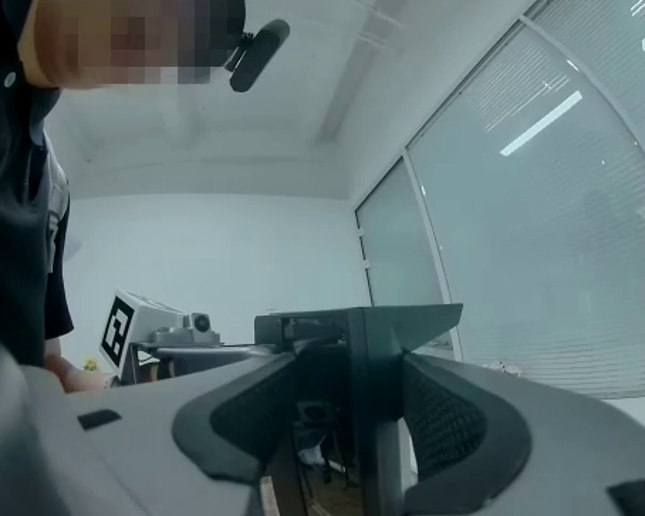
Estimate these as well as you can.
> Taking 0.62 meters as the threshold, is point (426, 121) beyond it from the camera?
Yes
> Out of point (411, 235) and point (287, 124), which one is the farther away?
The farther one is point (287, 124).
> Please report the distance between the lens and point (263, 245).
Point (263, 245) sits about 1.99 meters away.
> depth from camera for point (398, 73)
That's 1.25 meters.
